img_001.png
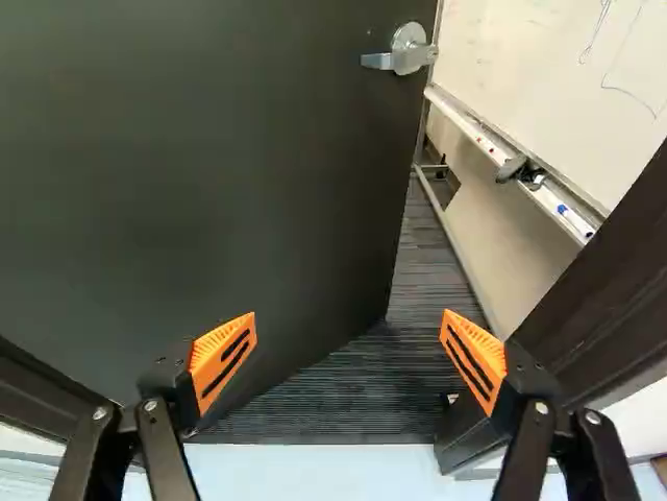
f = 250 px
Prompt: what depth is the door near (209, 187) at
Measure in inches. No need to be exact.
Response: It's roughly 18 inches from the lens.

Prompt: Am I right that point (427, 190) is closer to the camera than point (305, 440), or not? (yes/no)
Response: no

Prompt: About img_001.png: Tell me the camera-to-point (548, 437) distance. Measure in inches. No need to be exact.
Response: Point (548, 437) sits about 4 inches away.

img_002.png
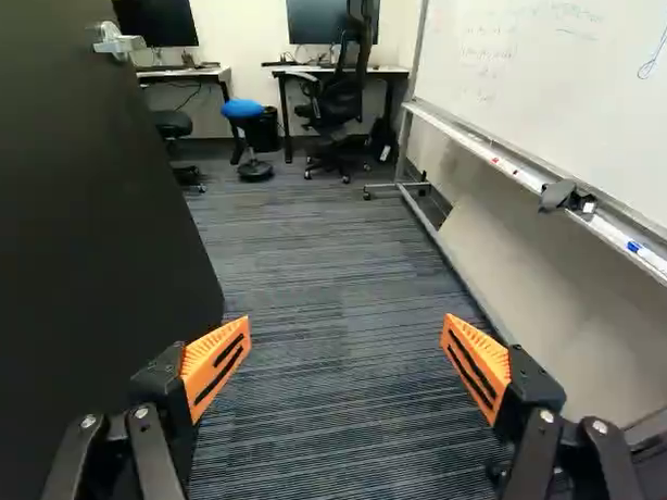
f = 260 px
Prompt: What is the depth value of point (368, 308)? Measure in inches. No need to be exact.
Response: Depth: 49 inches.

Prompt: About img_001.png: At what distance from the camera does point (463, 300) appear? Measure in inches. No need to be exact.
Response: Looks like 50 inches.

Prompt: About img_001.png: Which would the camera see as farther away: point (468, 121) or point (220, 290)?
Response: Point (468, 121) sits farther back.

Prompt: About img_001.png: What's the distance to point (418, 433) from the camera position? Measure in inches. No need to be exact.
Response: About 34 inches.

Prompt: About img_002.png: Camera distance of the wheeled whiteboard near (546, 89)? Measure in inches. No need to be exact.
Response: It's about 31 inches away.

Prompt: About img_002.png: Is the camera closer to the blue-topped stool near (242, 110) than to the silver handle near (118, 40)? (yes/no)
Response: no

